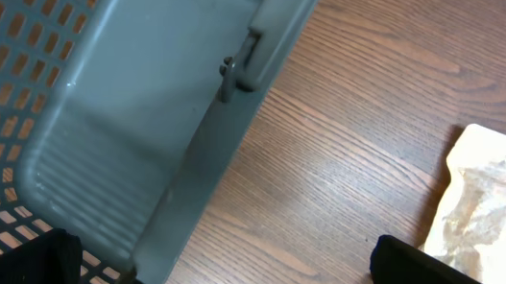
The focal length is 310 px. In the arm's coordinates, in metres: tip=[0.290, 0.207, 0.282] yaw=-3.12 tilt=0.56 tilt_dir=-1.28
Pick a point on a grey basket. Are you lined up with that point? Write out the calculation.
Grey basket: at (108, 108)
Spot straight below the gripper: (261, 185)
Gap right in the picture ≈ -0.190 m
Gap up in the picture ≈ 0.094 m
Picture right, in the arm's axes = (cos(yaw), sin(yaw)) = (cos(-3.12), sin(-3.12)) = (-1.000, -0.022)
Picture up, in the arm's axes = (-sin(yaw), cos(yaw)) = (0.022, -1.000)
Move = gap right × picture right + gap up × picture up = -0.190 × (-1.000, -0.022) + 0.094 × (0.022, -1.000) = (0.192, -0.090) m
Goal = tip + move = (0.290, 0.207) + (0.192, -0.090) = (0.482, 0.117) m
Length of the move = √(0.192² + (-0.090)²) = 0.212 m
Lined up (within 0.02 m)? 0.212 ≥ 0.02, so no
